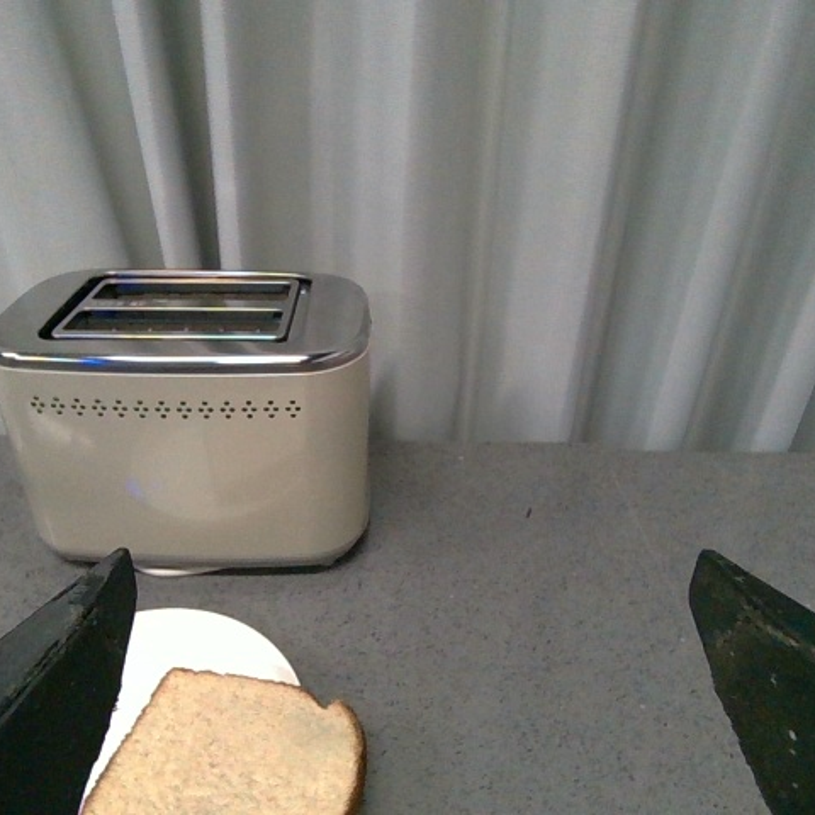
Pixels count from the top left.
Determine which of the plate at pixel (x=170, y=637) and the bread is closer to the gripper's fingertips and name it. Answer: bread
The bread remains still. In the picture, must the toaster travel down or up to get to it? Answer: down
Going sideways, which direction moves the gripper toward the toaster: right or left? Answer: left
